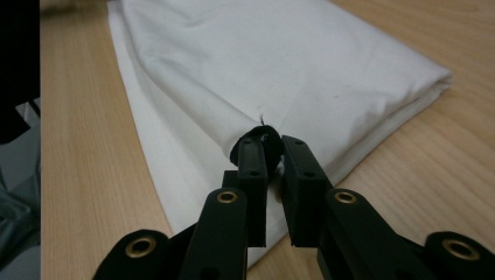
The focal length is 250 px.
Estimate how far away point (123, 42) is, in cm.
27.2
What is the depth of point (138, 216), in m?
0.145
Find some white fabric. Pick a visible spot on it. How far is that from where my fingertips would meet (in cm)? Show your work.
Where the fingertips would meet: at (267, 154), depth: about 11.2 cm
White fabric: at (228, 61), depth: about 21.5 cm
Ahead = object depth - fingertip depth = 21.5 - 11.2 = 10.3 cm
Right of the fingertips: about -2.5 cm
Down from the fingertips: about -7.3 cm
Total distance = sqrt(ahead^2 + right^2 + down^2) = sqrt(10.3^2 + (-2.5)^2 + (-7.3)^2) = 12.9 cm
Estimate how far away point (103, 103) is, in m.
0.215
